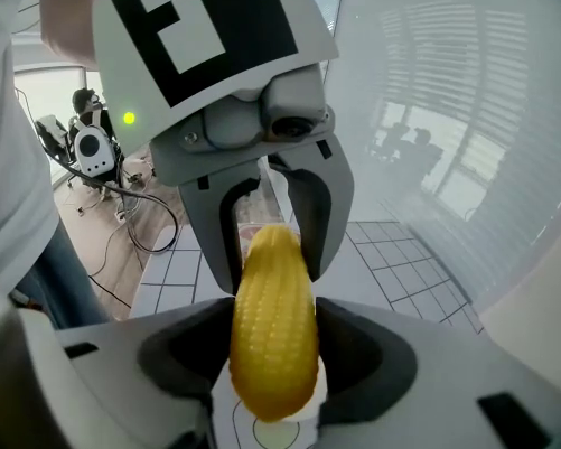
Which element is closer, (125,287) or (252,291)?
(252,291)

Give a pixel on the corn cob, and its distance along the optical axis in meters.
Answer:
(273, 319), 0.057 meters

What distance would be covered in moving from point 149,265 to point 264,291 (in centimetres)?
25.8

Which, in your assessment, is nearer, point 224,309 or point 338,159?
point 224,309

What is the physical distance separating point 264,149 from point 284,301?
8.2cm

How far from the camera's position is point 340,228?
121 millimetres

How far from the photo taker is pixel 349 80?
1.806 feet

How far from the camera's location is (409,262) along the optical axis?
30.3cm

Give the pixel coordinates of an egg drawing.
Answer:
(277, 436)

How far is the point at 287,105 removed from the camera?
0.225 ft

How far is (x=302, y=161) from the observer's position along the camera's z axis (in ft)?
0.336

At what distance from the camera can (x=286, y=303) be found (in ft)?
0.205

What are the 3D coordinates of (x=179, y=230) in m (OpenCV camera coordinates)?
(-0.191, 0.012, 0.291)

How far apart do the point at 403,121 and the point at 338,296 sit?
1.663 feet

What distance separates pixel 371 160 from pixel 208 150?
23.69 inches

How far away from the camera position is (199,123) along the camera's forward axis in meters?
0.078

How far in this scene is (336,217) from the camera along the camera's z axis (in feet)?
0.384

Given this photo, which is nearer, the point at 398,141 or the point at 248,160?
the point at 248,160

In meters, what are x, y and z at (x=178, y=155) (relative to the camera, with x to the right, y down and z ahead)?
(-0.060, -0.041, 0.086)
